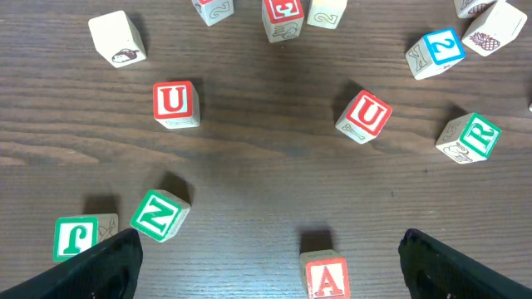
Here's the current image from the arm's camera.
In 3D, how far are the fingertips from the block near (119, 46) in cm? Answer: Estimated at 21.0 cm.
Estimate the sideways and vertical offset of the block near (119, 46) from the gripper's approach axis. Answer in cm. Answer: You'd move 12.1 cm left and 5.2 cm up.
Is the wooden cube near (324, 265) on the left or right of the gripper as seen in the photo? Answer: Pretty sure it's right.
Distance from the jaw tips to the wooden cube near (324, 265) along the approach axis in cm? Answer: Approximately 6.8 cm.
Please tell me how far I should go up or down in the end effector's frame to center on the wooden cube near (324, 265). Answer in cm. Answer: You'd move 8.9 cm down.
